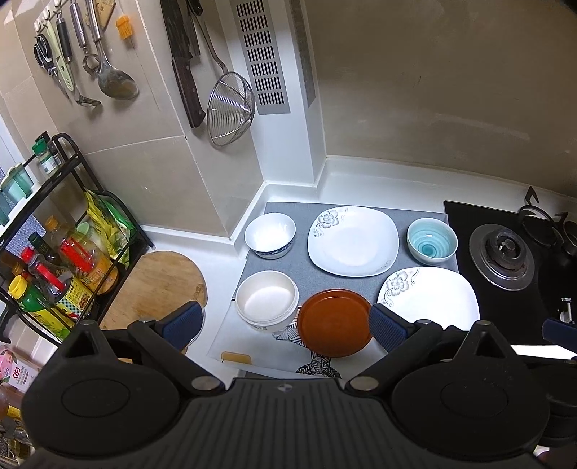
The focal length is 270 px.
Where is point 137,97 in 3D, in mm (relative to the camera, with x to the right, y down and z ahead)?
(-259, -251, 371)

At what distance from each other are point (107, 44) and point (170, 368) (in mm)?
498

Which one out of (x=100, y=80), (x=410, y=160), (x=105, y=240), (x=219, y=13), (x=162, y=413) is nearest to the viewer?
(x=162, y=413)

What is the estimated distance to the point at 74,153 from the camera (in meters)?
0.498

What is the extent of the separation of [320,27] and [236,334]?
71.3 cm

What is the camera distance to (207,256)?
666mm

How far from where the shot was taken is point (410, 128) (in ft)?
2.058

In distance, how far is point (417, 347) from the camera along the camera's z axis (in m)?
0.077

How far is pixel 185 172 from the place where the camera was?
0.488 metres

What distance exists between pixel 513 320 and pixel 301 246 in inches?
20.50

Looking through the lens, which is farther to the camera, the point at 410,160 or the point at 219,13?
the point at 410,160

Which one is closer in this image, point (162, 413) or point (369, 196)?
point (162, 413)

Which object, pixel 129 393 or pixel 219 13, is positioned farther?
pixel 219 13

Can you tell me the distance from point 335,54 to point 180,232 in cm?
59.6

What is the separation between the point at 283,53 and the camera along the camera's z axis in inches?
17.90

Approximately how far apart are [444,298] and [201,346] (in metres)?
0.497

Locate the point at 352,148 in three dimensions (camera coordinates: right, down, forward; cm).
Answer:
(19.0, -27.0, 73.6)

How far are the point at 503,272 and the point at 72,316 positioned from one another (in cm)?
102.5

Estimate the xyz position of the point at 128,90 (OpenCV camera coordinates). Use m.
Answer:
(-0.268, -0.258, 0.349)

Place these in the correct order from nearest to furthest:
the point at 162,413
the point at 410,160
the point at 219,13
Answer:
the point at 162,413 < the point at 219,13 < the point at 410,160

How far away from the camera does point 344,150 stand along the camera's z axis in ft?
2.457

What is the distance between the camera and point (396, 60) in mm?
500

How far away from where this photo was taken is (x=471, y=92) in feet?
1.567
